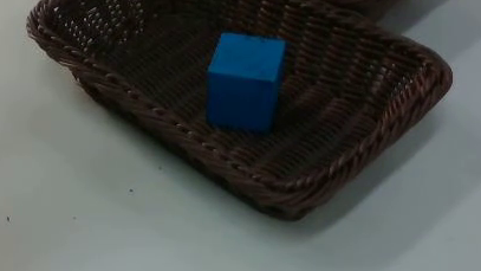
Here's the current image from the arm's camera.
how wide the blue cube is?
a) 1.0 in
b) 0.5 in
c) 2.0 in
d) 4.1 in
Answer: c
